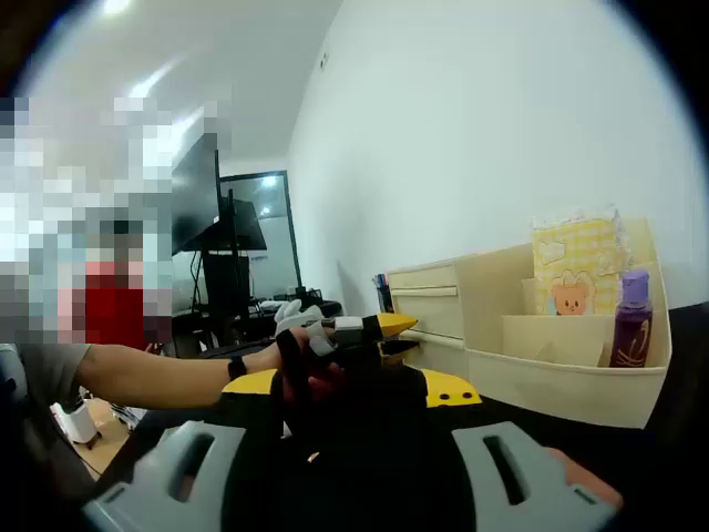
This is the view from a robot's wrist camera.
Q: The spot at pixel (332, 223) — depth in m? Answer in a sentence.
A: I'd say 1.35 meters.
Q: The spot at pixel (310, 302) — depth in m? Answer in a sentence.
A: I'd say 1.45 meters.
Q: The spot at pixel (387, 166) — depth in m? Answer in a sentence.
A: I'd say 0.76 meters.
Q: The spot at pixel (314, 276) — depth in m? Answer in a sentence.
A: I'd say 1.98 meters.
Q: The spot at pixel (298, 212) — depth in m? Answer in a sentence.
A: I'd say 2.22 meters.
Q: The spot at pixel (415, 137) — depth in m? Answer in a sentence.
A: I'd say 0.60 meters.
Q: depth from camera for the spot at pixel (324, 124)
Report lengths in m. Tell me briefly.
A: About 1.25 meters from the camera.
